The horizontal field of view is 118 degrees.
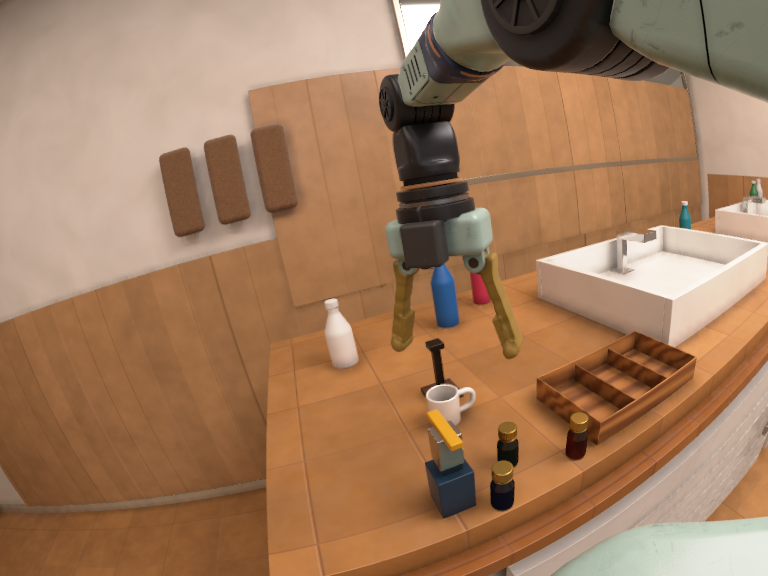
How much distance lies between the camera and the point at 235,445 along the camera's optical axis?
5.484ft

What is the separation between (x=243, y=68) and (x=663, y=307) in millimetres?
1703

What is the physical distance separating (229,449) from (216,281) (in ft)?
2.86

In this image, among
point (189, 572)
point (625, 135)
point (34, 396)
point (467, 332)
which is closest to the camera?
point (467, 332)

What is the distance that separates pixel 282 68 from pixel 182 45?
0.48m

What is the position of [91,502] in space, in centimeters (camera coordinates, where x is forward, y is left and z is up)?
(150.5, 177.5, -130.1)

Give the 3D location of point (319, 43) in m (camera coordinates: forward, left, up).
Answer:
(1.387, 0.284, 1.078)

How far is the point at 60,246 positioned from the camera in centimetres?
125.9

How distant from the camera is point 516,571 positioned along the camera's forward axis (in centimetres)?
48.3

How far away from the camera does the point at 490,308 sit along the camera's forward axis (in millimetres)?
1167

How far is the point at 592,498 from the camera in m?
0.45

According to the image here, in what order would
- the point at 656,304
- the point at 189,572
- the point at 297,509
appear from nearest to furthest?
the point at 297,509 < the point at 656,304 < the point at 189,572

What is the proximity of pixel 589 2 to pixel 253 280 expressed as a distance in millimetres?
1582

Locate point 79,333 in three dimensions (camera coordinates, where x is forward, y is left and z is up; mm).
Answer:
(1346, 1438, -215)

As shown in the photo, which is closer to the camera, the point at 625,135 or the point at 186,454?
the point at 186,454

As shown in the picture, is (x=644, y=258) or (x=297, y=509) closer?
(x=297, y=509)

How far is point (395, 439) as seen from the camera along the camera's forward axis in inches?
25.43

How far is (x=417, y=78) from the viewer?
0.23 m

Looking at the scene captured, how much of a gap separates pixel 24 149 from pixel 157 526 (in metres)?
2.03

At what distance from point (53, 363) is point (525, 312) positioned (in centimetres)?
211.8

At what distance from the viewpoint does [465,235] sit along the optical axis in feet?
0.96

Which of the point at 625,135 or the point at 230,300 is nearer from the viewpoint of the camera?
the point at 230,300

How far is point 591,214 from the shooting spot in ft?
6.30
